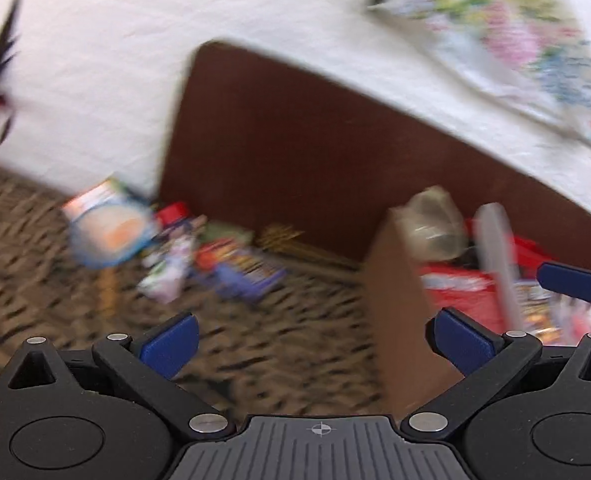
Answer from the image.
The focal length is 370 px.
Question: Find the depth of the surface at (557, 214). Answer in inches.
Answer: 20.3 in

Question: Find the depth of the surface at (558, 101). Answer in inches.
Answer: 16.7 in

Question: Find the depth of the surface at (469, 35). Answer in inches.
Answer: 15.3 in

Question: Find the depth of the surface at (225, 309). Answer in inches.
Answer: 15.3 in

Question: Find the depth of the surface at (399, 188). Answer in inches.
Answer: 19.2 in

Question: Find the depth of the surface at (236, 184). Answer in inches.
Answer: 18.9 in

